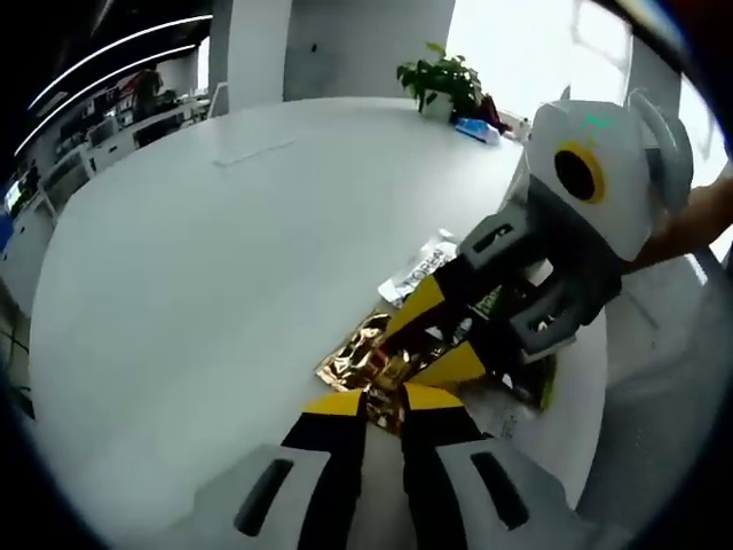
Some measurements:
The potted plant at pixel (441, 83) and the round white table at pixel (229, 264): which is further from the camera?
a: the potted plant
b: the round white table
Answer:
a
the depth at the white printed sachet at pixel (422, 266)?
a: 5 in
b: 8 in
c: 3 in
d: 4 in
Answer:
b
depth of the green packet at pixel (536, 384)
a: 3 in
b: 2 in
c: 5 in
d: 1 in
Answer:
c
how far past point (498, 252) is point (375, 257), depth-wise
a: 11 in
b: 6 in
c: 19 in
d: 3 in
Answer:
d
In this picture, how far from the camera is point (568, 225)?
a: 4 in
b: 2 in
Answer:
a
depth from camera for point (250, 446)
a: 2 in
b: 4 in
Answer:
b
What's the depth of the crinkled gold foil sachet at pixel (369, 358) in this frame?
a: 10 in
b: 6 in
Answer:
b
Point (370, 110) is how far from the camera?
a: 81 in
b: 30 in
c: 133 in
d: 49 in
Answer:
b
